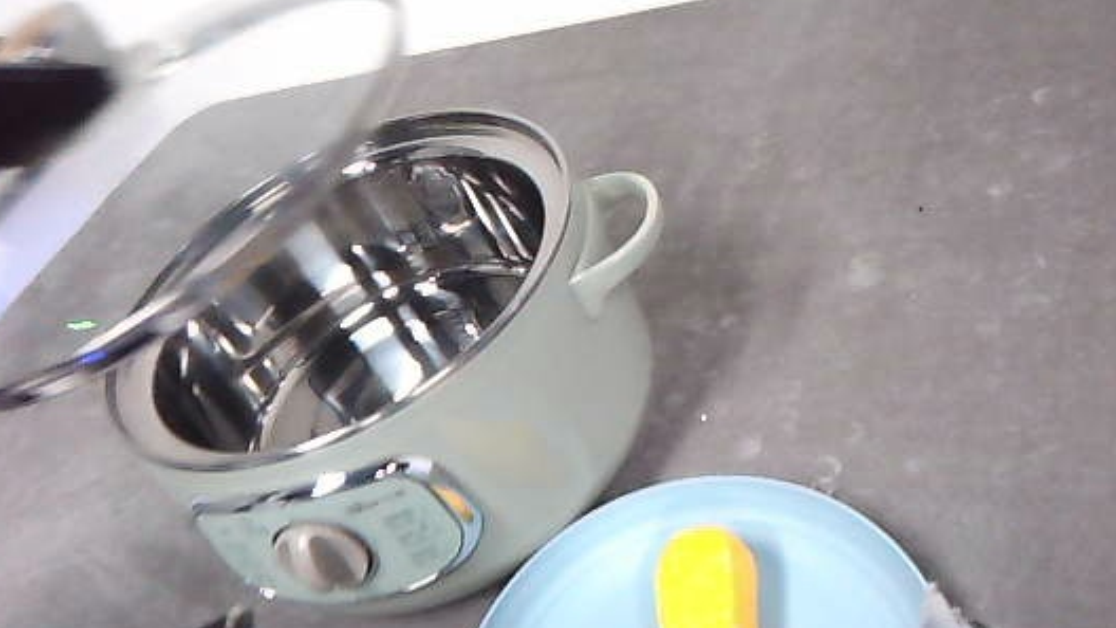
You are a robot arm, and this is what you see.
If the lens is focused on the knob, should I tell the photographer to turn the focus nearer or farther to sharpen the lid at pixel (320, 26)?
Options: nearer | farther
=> farther
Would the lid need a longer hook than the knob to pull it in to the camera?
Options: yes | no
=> yes
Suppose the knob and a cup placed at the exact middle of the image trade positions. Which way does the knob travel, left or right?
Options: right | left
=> right
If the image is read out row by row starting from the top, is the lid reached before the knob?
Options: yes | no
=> yes
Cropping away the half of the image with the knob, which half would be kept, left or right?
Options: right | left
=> right
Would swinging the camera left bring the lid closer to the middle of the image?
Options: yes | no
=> yes
